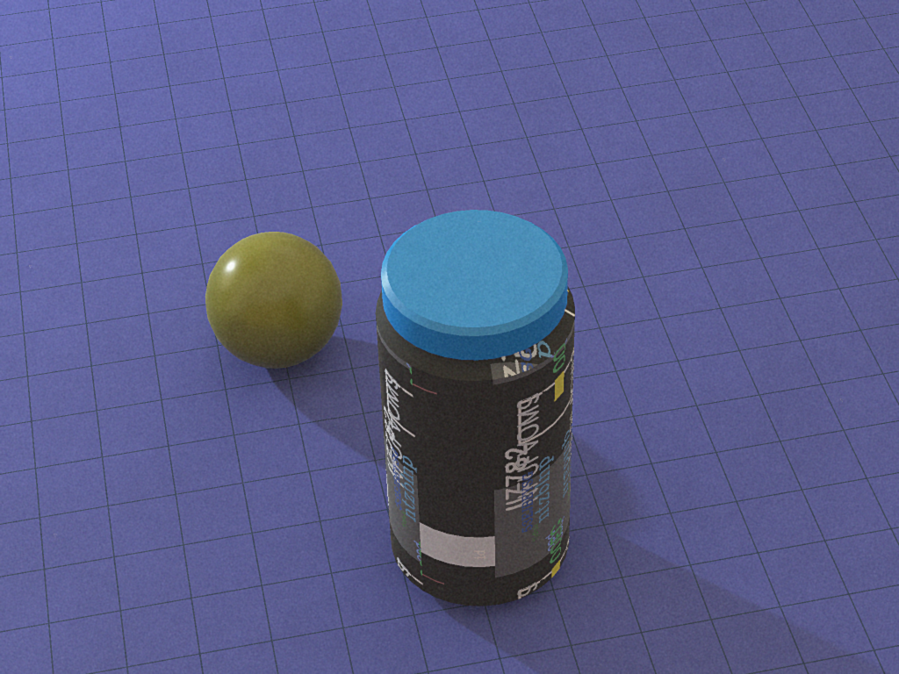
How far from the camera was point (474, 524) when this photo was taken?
728mm

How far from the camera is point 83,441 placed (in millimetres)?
834

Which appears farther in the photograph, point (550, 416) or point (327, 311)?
point (327, 311)

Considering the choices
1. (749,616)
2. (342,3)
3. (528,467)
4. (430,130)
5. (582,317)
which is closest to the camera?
(528,467)

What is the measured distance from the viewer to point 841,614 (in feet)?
2.496

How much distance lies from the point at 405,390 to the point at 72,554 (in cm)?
17.5

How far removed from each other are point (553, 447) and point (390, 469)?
6.3 cm

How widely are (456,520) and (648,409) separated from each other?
0.141 meters

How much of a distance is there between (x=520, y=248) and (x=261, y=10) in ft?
1.311

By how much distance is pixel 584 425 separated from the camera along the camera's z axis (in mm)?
834

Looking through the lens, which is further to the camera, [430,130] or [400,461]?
[430,130]

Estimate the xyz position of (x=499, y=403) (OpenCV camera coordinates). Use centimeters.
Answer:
(1.7, 2.2, 68.6)

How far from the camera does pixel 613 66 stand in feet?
3.308

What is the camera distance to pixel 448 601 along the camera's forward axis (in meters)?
0.762

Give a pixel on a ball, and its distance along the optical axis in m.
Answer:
[273,299], 0.822 m

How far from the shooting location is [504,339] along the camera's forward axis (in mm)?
670

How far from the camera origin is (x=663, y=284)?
0.893m

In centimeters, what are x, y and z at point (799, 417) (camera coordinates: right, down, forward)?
(14.3, 3.3, 83.4)
